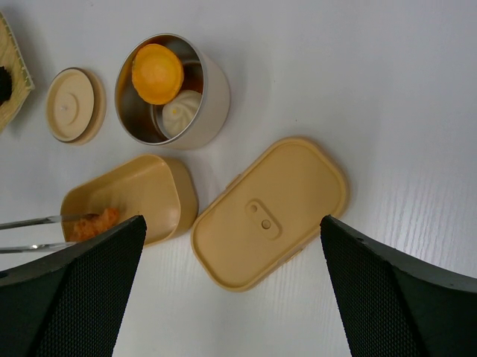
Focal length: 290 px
Estimate the left/right move needed to align the gripper with the lid at (x=269, y=212).
[A] 4 cm right
[B] 4 cm left
Answer: [A] 4 cm right
I need to know whether the white dumpling at (x=179, y=111) is less than 42 cm from the hand's fingertips.
[A] Yes
[B] No
Answer: [A] Yes
What is the depth gap between the gripper fingertips and the lid at (x=269, y=212), along the approach direction only?
[A] 9 cm
[B] 3 cm
[C] 6 cm
[D] 2 cm
Answer: [A] 9 cm
